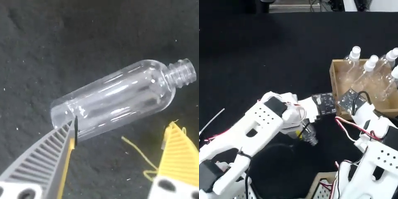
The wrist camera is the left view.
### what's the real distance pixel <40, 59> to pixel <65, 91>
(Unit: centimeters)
about 3.9 cm

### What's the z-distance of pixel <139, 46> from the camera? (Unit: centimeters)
about 16.4 cm

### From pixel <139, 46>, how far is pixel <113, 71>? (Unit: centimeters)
about 3.1 cm

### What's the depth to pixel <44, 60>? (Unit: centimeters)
about 18.4 cm

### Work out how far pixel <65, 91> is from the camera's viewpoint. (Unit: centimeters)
about 18.6 cm

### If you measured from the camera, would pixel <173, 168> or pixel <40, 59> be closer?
pixel <173, 168>

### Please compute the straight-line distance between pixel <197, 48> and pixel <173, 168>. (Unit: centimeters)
about 10.8 cm

